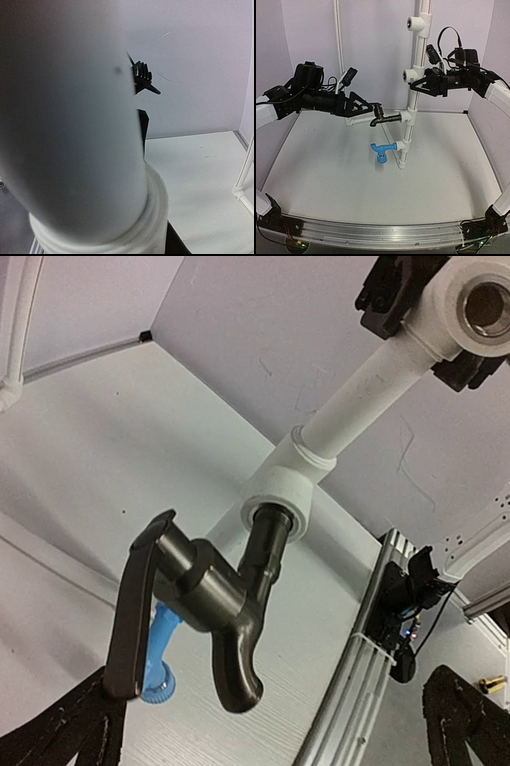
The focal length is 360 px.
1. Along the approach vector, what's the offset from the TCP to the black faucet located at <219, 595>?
Moving straight along its axis, the tool tip reaches the level of the black faucet located at <219, 595> after 1.7 in.
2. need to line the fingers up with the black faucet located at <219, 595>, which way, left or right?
To grasp the black faucet located at <219, 595>, the jaws have to slide left.
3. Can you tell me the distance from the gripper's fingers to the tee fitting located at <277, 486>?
The gap from the gripper tips to the tee fitting located at <277, 486> is around 4.6 in.
